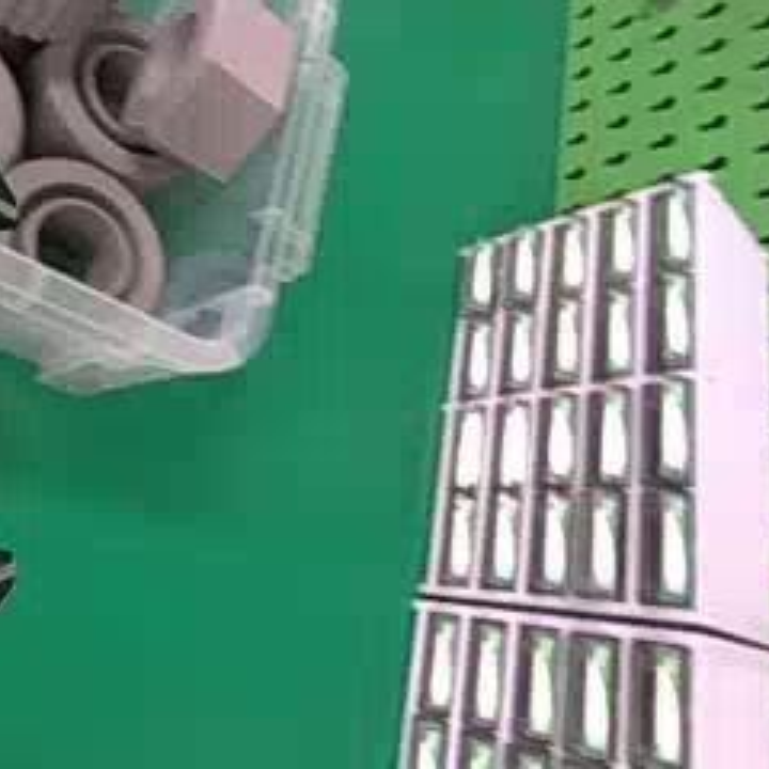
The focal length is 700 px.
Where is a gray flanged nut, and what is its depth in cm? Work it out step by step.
Pixel: (49, 181)
Edges: (8, 174), (165, 267)
Apparent size = √((165 − 8)² + (267 − 174)²) = 182 px
Actual size ≈ 9.1 cm
Depth = focal length × actual size ÷ apparent size = 700 × 9.1 ÷ 182 = 35.0 cm
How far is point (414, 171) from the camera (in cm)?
65.1
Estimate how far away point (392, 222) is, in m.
0.618
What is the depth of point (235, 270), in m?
0.340
